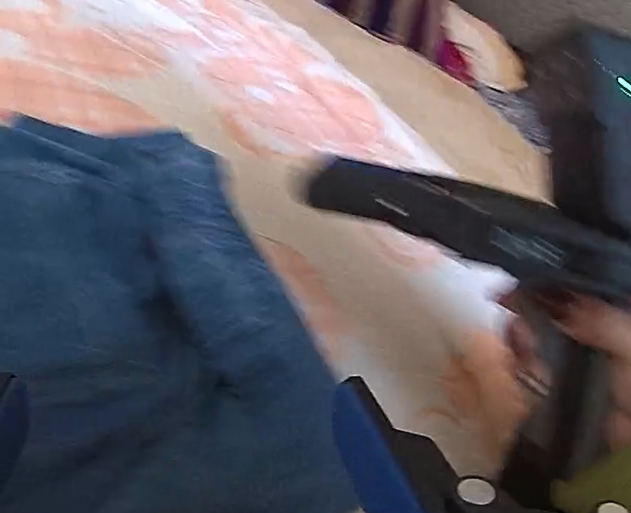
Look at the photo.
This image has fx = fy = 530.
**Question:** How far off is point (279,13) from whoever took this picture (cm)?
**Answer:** ~78.8 centimeters

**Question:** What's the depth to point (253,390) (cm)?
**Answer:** ~21.0 centimeters

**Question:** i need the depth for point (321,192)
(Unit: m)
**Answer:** ~0.211 meters

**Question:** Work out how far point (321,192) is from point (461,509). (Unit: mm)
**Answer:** ~152 millimeters

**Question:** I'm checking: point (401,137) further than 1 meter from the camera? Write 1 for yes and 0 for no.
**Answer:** 0

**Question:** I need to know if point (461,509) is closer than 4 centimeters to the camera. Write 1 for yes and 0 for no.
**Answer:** 0

